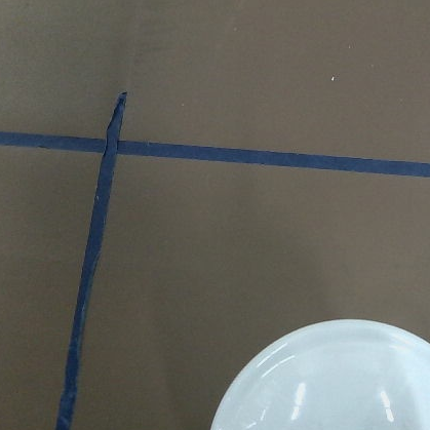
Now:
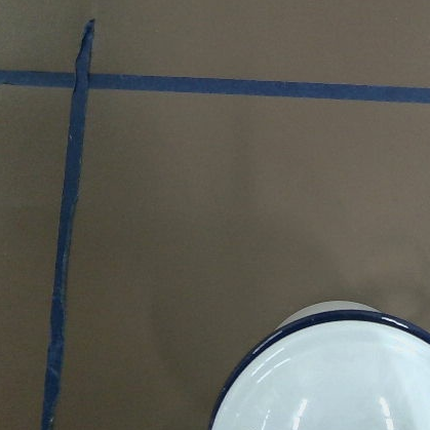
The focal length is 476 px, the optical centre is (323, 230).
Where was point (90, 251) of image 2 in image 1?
[108, 305]
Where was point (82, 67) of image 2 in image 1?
[113, 134]
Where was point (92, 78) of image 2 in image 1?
[121, 144]
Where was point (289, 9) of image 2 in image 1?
[304, 89]
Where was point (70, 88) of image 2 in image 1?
[100, 153]
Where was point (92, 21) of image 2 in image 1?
[125, 93]
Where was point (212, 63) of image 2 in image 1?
[231, 134]
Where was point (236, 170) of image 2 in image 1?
[248, 233]
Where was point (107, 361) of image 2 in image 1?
[116, 412]
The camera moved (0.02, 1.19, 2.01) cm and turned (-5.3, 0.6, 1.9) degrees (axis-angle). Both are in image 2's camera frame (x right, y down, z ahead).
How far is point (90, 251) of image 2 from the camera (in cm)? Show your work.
Match in image 1: (108, 305)
Lens distortion: small
Without the rotation = (108, 305) rotated by (5.3, -0.6, -1.9) degrees = (106, 268)
Parallax in y = 268 - 251 = 17 px
Pixels from centre = 268 - 230 = 38 px
Depth = (focal length × move down - pixels from centre × move ahead) / parallax = (476 × 1.19 - 38 × 2.01) / 17 = (566.44 - 76.38) / 17 = 490.06 / 17 = 28.8 cm
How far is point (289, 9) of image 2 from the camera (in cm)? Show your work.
Match in image 1: (304, 89)
Lens distortion: small
Without the rotation = (304, 89) rotated by (5.3, -0.6, -1.9) degrees = (293, 40)
Parallax in y = 40 - 9 = 31 px
Pixels from centre = 40 - 230 = -190 px
Depth = (focal length × move down - pixels from centre × move ahead) / parallax = (476 × 1.19 - (-190) × 2.01) / 31 = (566.44 - (-381.9)) / 31 = 948.34 / 31 = 30.6 cm
